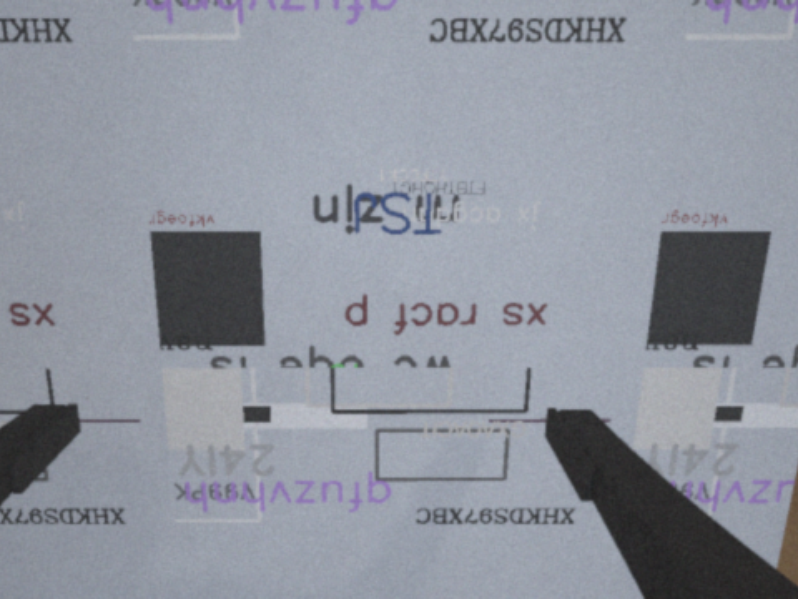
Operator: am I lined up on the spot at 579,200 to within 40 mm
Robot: No
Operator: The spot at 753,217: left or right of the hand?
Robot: Right
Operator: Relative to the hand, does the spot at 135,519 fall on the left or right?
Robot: Left
